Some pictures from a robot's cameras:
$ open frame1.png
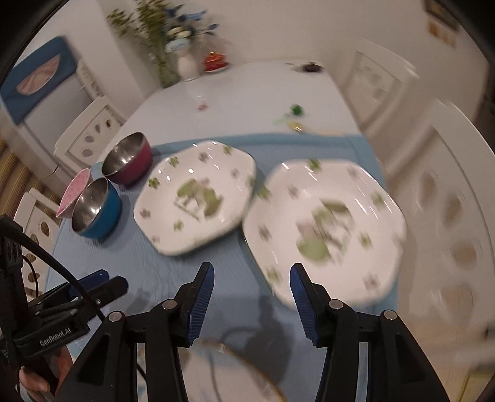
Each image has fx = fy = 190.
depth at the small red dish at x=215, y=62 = 58 cm
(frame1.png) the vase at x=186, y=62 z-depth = 57 cm
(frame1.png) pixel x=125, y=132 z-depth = 52 cm
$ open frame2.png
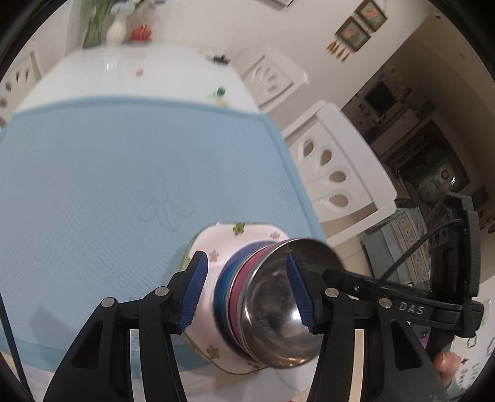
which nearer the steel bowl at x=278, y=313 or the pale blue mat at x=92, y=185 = The steel bowl
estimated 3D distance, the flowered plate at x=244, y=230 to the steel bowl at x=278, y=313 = 12 cm
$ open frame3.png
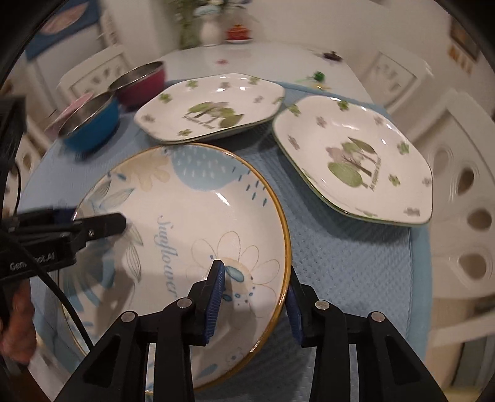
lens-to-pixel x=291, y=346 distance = 11 cm
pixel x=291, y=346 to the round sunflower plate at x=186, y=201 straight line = 14 cm
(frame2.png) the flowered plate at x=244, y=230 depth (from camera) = 25 cm
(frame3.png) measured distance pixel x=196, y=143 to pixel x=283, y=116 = 9 cm
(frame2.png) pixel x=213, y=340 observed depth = 16 cm
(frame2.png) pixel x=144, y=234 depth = 22 cm
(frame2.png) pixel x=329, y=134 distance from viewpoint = 46 cm
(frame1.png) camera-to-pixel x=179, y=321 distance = 7 cm
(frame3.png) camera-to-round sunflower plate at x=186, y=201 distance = 16 cm
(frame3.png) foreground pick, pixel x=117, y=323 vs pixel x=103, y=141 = Pixel x=117, y=323
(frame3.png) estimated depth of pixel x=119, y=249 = 14 cm
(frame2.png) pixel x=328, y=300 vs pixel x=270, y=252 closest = Pixel x=328, y=300
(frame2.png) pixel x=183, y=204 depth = 27 cm
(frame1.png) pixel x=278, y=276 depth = 19 cm
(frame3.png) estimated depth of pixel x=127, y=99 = 23 cm
